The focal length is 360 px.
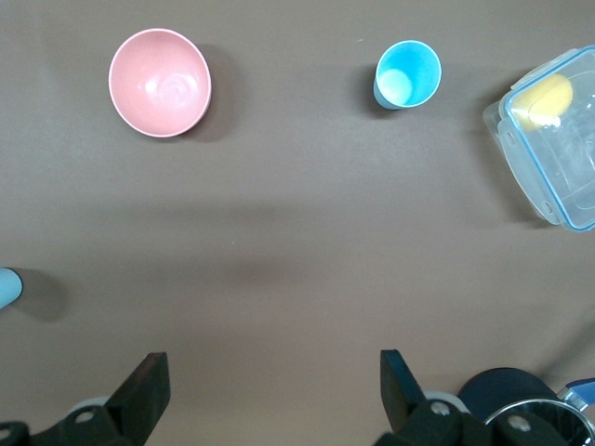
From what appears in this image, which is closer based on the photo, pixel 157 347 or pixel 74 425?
pixel 74 425

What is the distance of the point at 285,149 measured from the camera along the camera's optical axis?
51.9cm

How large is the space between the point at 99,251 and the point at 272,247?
0.270 meters

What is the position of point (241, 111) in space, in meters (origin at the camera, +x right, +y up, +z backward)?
(-0.084, 0.162, -0.513)

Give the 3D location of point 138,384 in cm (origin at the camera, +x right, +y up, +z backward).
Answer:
(-5.5, -5.4, -12.1)

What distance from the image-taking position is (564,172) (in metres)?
0.465

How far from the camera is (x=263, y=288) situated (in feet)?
1.815

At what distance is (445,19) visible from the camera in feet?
1.600

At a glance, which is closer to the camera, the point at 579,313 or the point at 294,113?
the point at 294,113

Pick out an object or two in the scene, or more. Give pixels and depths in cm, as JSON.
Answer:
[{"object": "black pot", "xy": [507, 393], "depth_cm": 50.3}]

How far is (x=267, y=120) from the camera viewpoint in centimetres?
51.4

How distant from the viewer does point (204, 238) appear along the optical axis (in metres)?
0.543

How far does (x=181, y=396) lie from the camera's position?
1.929ft

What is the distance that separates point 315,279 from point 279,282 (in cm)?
5.6

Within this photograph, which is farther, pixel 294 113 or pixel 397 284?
pixel 397 284

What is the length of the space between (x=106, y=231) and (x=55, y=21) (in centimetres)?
30.5

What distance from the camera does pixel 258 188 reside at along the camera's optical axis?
1.735ft

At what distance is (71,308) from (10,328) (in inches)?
4.34
